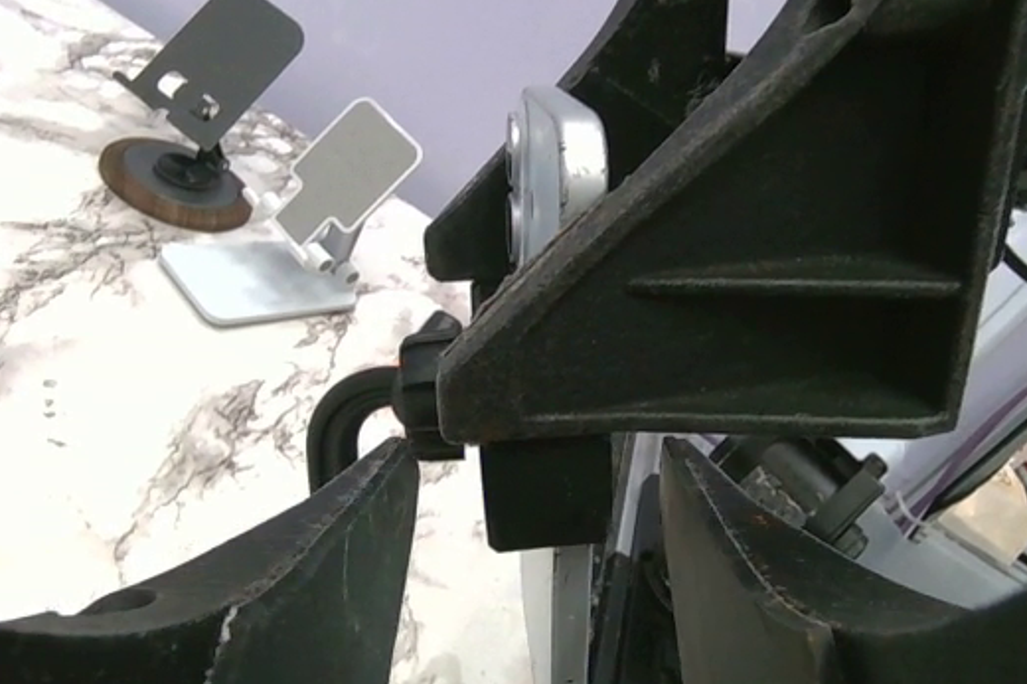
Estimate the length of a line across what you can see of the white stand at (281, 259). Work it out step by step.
Real span ≈ 15.5 cm
Endpoints: (205, 318), (422, 152)
Span in the image = sqrt((422 - 205)^2 + (318 - 152)^2) = 273 px
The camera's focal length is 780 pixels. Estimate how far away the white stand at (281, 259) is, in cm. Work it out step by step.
Depth = focal length * real span / span in the image = 780 * 15.5 / 273 = 44.3 cm
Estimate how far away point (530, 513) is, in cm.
13.6
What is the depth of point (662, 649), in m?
0.43
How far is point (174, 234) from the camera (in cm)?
47.7
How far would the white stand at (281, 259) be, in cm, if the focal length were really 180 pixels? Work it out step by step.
Depth = focal length * real span / span in the image = 180 * 15.5 / 273 = 10.2 cm
